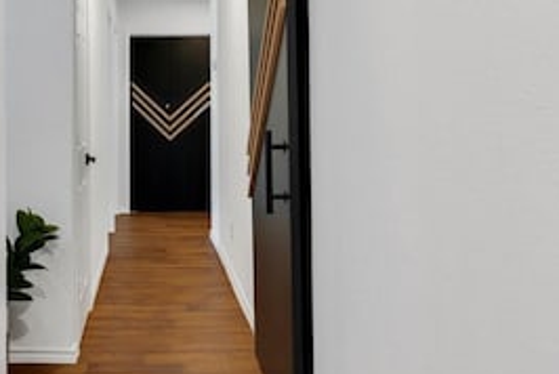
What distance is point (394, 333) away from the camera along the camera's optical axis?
69.4 inches

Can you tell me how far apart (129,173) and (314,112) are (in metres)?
5.88

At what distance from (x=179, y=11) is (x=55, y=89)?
499cm

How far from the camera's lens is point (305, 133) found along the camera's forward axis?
254 cm

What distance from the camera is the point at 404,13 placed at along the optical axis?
160cm

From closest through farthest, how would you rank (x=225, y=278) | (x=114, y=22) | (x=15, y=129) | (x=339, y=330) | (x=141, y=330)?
(x=339, y=330) → (x=15, y=129) → (x=141, y=330) → (x=225, y=278) → (x=114, y=22)

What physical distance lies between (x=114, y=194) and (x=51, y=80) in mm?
4134

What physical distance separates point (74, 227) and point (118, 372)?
70 cm

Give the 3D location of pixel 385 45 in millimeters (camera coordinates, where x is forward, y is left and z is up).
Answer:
(1716, -246, 340)

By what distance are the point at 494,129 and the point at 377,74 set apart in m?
0.59

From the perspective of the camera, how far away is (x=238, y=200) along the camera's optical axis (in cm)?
473

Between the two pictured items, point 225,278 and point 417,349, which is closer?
point 417,349

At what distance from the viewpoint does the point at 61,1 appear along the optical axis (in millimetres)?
3158

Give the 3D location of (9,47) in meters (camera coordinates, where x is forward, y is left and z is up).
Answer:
(3.14, 1.28, 0.66)

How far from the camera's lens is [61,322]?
11.0ft

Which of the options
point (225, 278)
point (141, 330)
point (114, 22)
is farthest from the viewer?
point (114, 22)

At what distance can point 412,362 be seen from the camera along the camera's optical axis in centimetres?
166

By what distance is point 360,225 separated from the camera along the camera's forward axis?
1.96 meters

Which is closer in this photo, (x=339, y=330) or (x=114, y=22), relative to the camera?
(x=339, y=330)

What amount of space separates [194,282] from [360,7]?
3360 mm

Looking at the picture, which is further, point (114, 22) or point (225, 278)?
point (114, 22)

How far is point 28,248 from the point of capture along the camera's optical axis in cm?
309

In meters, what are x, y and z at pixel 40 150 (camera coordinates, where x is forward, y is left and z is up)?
(3.23, 1.13, 0.17)
